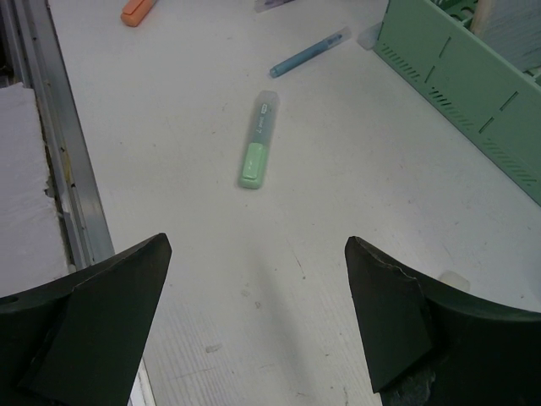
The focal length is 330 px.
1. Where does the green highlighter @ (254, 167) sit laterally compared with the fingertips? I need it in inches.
Should be 0.4 inches to the left.
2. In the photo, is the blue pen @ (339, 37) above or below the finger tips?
The blue pen @ (339, 37) appears above the finger tips in the photo.
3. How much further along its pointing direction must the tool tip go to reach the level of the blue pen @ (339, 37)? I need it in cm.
Around 34.2 centimetres forward.
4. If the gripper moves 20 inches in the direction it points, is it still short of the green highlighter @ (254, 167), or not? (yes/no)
no
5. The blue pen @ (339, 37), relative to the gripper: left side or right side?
It's right for the blue pen @ (339, 37).
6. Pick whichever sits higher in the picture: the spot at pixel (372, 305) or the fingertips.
In the picture, the fingertips appear higher than the spot at pixel (372, 305).
